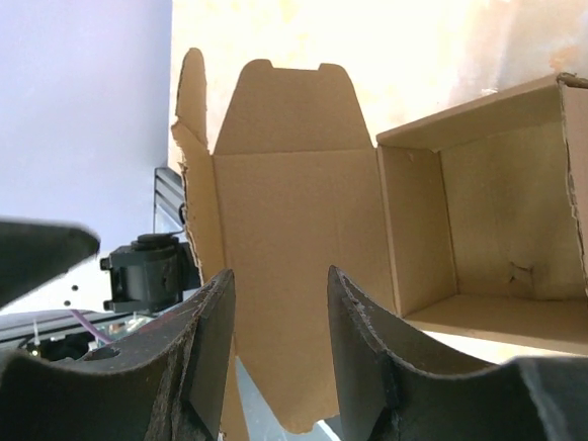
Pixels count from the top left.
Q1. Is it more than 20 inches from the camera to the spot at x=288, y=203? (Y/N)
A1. N

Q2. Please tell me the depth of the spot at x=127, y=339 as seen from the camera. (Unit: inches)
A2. 3.2 inches

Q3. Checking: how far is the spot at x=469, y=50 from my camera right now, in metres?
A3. 0.245 metres

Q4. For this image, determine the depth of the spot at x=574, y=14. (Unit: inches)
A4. 7.9 inches

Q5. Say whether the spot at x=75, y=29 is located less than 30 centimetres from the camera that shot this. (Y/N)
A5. N

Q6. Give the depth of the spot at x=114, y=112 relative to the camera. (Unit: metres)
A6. 0.673 metres

